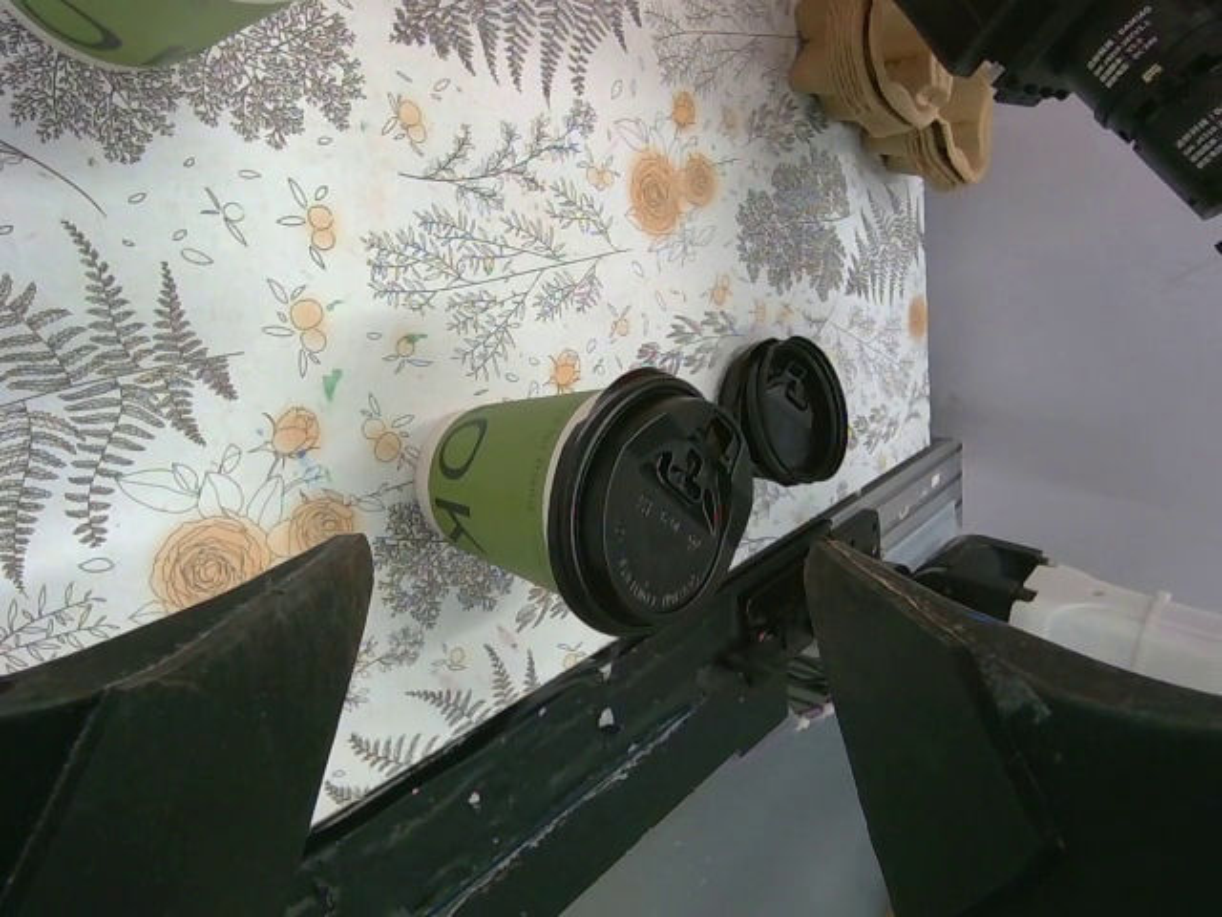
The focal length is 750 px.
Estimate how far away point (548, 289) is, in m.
0.36
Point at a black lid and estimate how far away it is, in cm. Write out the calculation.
Location: (655, 469)
Edge pixels: (588, 623), (702, 396)
Apparent span = √((702 − 588)² + (623 − 396)²) = 254 px
Real span ≈ 8.4 cm
Depth = focal length × real span ÷ apparent span = 750 × 8.4 ÷ 254 = 24.8 cm
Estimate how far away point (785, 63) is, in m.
0.49
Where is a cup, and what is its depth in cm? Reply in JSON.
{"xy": [608, 495], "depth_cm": 23.0}
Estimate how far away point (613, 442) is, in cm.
23.4
